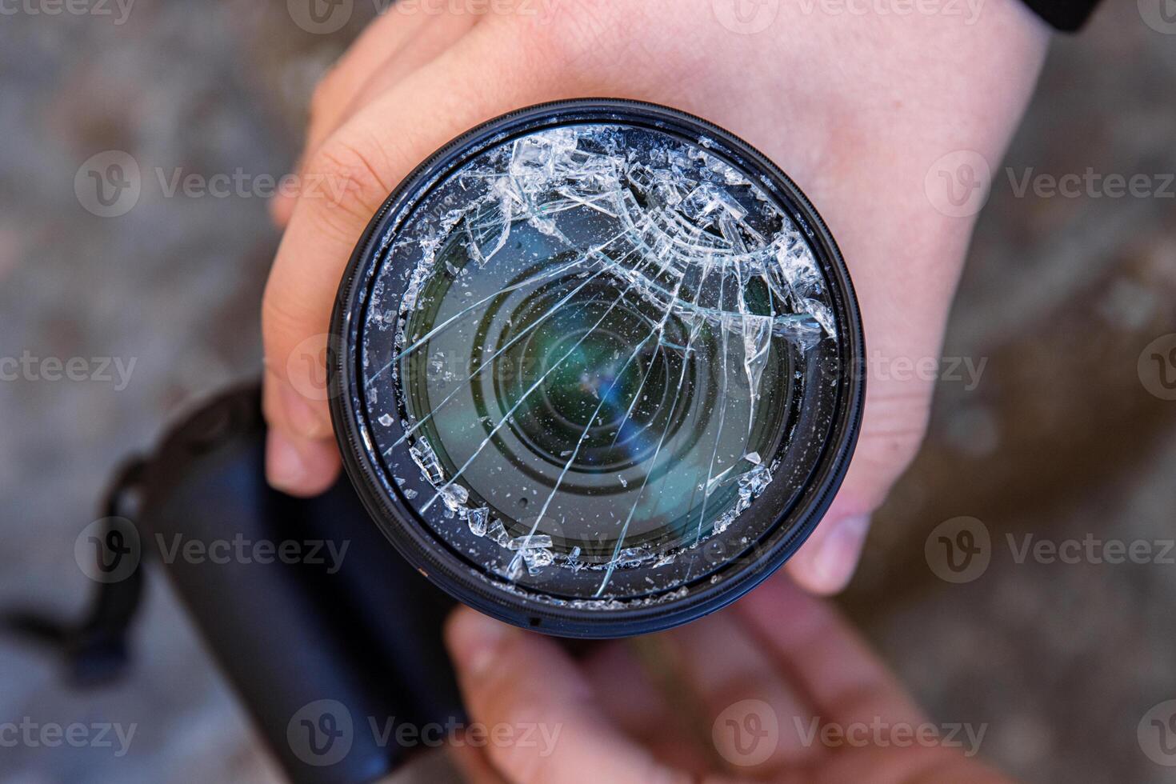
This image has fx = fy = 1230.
How far away does the cracked filter glass sit from the point where this was shot, in centimetres? Number only. -> 17.7
Need the closer of the spot at [456, 662] and the spot at [722, 165] to the camera. -> spot at [722, 165]
For this image, determine the depth of the black filter rim. Measure in centimetres. Number only. -> 16.9
Give me the range from the camera to the spot at [986, 69]. Measure in centimetres. Number only. -> 20.6
Looking at this photo, what's the depth of the spot at [842, 186], in centimetres? Number only. -> 20.0
